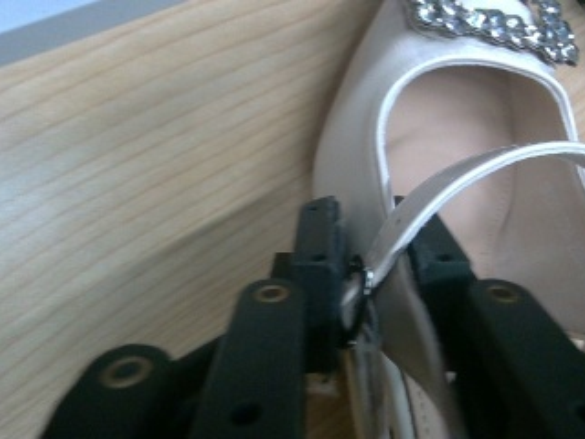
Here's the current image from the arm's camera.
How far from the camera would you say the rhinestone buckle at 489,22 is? Somewhere near 100 millimeters.
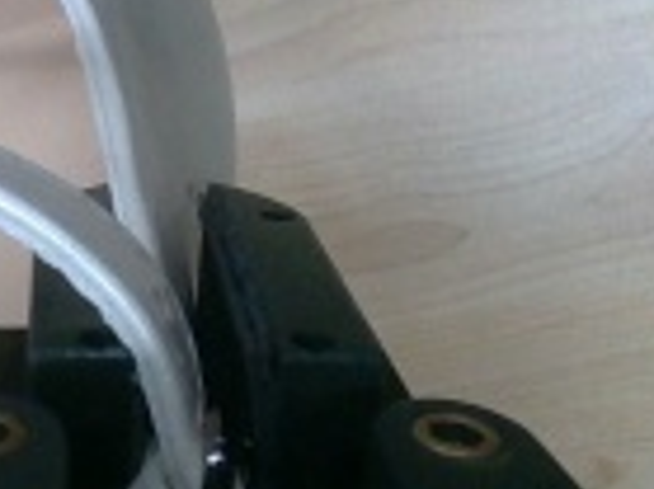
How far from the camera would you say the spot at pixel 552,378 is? Somewhere near 258 millimeters.
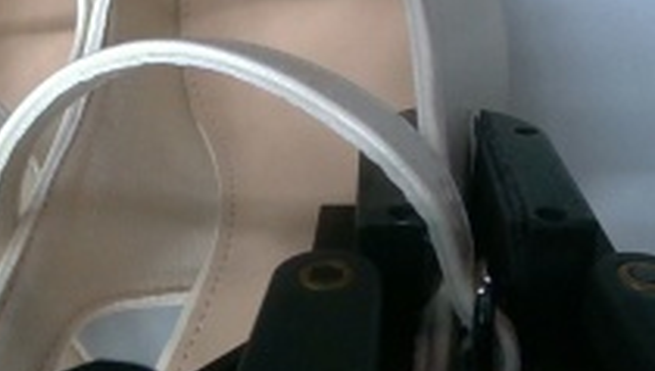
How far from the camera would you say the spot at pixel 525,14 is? Somewhere near 138 millimeters.
